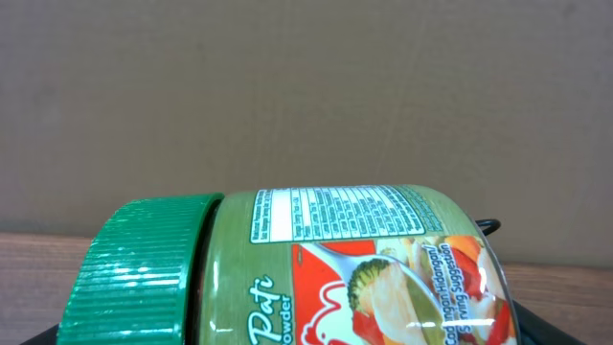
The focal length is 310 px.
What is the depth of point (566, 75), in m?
0.202
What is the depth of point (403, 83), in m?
0.206
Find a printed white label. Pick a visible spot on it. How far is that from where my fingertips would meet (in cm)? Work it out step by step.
Where the fingertips would meet: at (303, 283), depth ≈ 9.5 cm
Printed white label: at (316, 214), depth ≈ 7.5 cm
Ahead = object depth - fingertip depth = 7.5 - 9.5 = -2.0 cm
Right of the fingertips ≈ 0.3 cm
Down from the fingertips ≈ -2.4 cm
Total distance = sqrt(ahead^2 + right^2 + down^2) = sqrt((-2.0)^2 + 0.3^2 + (-2.4)^2) = 3.1 cm
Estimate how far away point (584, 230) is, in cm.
27.8
